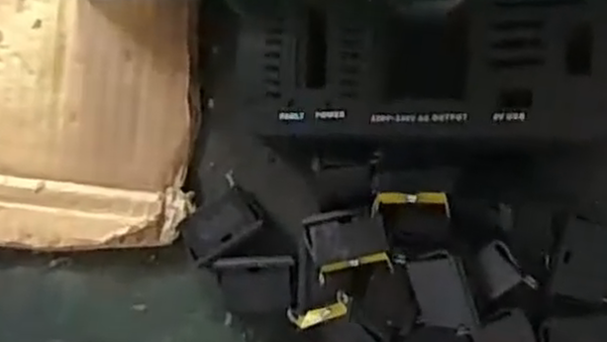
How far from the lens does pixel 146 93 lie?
0.342 meters

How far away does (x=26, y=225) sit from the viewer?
1.135ft

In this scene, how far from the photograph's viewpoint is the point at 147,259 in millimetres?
336

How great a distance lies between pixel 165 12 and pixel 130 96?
4.0 centimetres

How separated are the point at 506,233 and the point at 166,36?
6.76 inches

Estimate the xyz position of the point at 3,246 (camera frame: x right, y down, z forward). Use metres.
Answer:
(-0.136, 0.036, 0.347)

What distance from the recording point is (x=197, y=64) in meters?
0.340

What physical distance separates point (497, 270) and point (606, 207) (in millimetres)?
52

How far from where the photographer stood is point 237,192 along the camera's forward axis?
0.321 m

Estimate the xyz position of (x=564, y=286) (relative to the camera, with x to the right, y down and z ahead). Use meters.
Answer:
(0.105, 0.047, 0.287)

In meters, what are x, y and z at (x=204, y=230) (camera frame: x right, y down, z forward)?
(-0.042, 0.027, 0.323)

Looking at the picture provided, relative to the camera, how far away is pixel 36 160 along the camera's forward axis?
0.348 metres

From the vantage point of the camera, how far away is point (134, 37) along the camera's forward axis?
347 millimetres

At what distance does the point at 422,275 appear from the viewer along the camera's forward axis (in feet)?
0.953

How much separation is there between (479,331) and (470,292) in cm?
1.7

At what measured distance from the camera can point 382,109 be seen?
0.937ft
